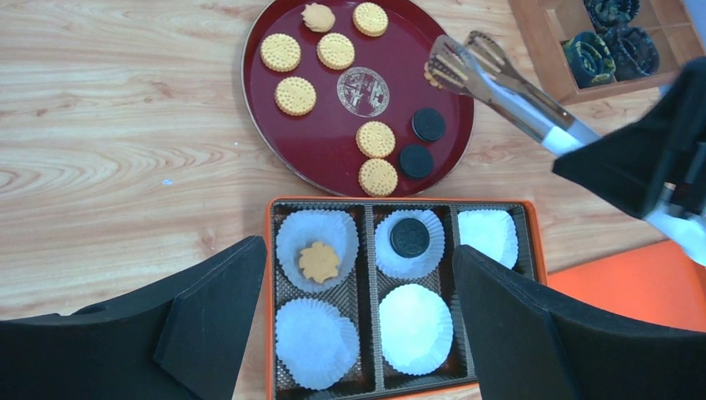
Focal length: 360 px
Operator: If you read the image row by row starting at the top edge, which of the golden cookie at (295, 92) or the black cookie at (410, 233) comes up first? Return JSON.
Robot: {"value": "the golden cookie"}
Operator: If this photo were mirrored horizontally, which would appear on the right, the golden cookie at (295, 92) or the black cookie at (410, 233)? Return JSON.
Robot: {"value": "the golden cookie"}
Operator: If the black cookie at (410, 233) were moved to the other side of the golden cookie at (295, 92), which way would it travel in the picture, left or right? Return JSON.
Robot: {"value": "left"}
